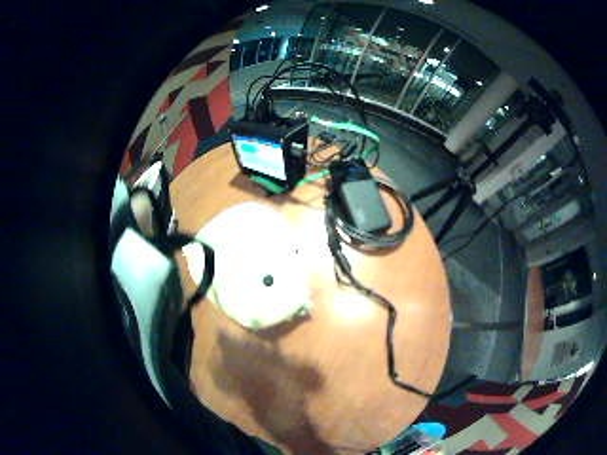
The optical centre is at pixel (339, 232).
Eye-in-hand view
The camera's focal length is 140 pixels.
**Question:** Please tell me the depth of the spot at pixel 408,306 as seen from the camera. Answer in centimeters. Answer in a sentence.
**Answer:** The camera is separated from the spot at pixel 408,306 by 19.9 centimeters.

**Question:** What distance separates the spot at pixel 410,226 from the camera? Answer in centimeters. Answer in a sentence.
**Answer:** In camera coordinates, the spot at pixel 410,226 has a depth of 22.9 centimeters.

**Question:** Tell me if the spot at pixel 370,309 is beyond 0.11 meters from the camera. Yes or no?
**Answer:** Yes

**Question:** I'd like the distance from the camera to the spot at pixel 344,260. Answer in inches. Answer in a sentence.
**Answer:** Along the camera's viewing axis, the spot at pixel 344,260 is 8.1 inches out.

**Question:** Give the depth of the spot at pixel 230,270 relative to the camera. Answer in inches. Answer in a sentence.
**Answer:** The estimated depth of the spot at pixel 230,270 from the camera is 3.8 inches.

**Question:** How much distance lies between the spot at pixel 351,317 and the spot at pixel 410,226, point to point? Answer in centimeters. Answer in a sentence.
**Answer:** The 3D distance between the spot at pixel 351,317 and the spot at pixel 410,226 comes to 17.2 centimeters.

